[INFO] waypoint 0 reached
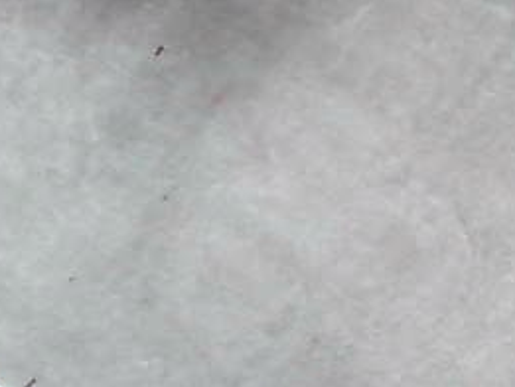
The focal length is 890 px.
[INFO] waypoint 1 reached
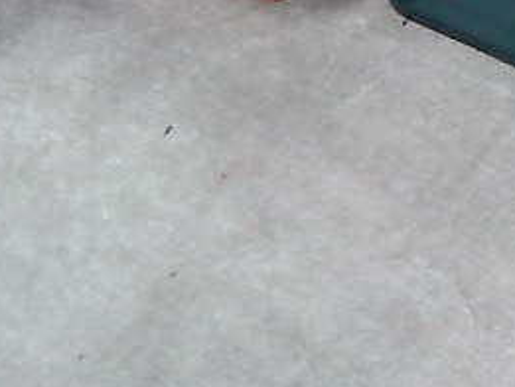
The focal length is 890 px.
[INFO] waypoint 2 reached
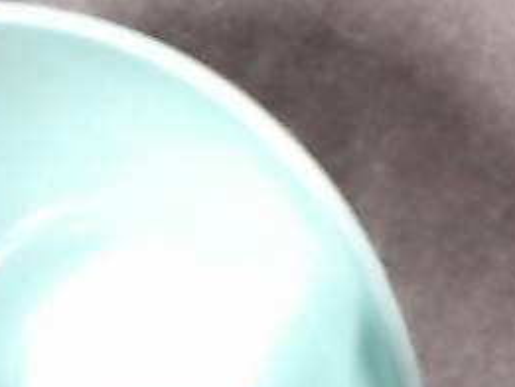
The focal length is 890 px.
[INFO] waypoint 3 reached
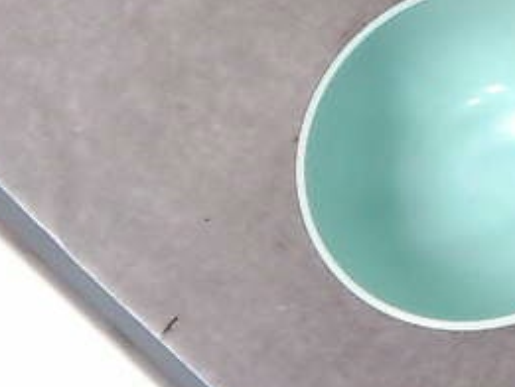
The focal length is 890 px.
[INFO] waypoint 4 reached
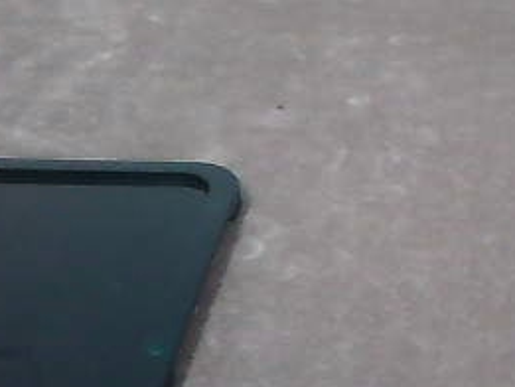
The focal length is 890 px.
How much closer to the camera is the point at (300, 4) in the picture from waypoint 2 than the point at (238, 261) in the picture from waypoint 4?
7.2 inches
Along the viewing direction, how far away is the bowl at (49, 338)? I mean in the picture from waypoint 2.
Approx. 6.8 inches
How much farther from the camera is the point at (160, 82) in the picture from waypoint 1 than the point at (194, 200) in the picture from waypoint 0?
2.8 inches
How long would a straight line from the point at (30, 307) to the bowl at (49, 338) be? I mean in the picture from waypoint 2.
Approx. 0.3 inches
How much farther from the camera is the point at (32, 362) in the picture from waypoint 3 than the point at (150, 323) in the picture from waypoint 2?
9.0 inches
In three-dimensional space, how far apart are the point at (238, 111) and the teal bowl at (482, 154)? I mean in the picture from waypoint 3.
Approx. 4.4 inches
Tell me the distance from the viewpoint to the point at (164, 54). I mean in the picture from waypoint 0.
Approx. 16.5 inches
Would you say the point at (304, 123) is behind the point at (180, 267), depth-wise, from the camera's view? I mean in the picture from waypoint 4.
Yes
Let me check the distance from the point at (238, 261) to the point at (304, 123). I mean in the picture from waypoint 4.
Approx. 4.6 inches
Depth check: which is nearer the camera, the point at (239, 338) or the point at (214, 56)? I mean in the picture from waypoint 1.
The point at (239, 338)
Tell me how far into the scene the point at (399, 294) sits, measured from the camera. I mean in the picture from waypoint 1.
Approx. 13.5 inches
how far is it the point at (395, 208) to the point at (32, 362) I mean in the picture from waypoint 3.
Approx. 6.8 inches
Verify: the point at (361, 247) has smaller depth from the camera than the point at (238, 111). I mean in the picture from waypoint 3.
Yes
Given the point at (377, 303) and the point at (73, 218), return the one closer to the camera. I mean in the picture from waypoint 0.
The point at (377, 303)
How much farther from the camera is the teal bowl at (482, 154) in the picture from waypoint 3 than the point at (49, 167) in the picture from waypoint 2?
6.8 inches
